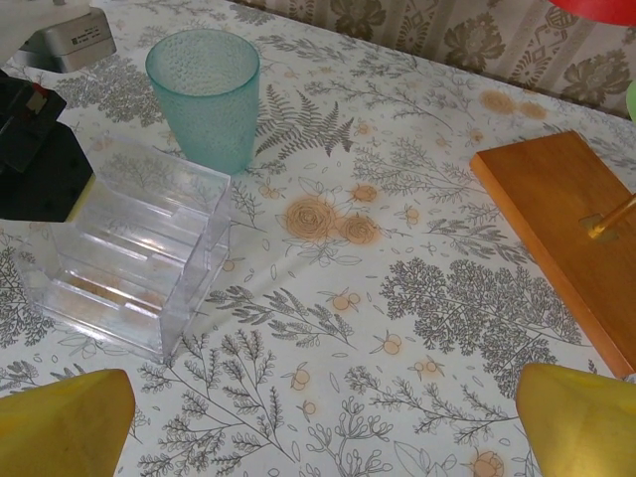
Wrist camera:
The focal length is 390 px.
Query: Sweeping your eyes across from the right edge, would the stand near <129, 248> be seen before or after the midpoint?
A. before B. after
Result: B. after
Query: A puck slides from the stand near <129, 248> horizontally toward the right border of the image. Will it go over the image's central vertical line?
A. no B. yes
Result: B. yes
